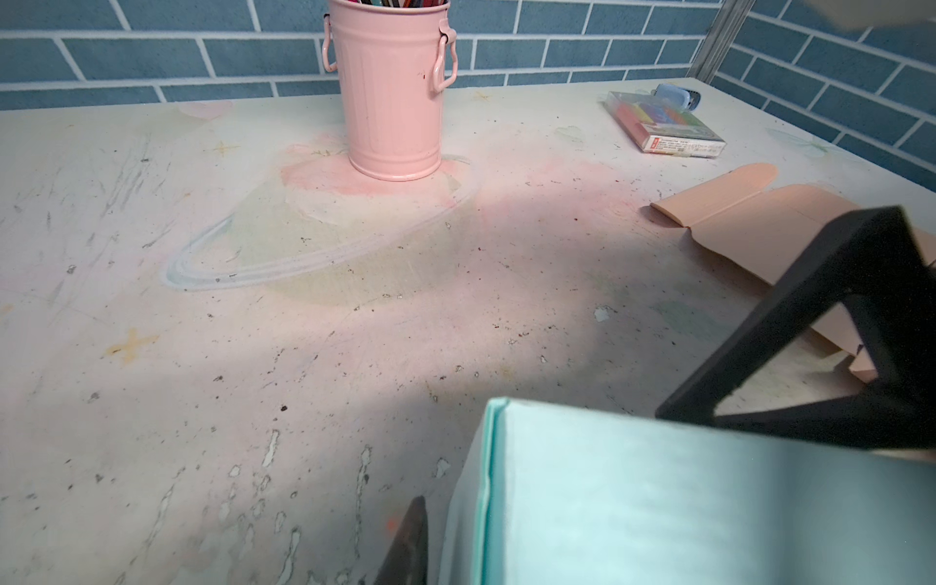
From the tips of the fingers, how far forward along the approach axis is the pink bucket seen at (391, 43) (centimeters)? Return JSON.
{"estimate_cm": 23.5}
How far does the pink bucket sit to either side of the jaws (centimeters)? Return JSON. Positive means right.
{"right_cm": -4.3}
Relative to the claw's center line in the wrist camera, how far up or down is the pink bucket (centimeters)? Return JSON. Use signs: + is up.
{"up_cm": 14.8}
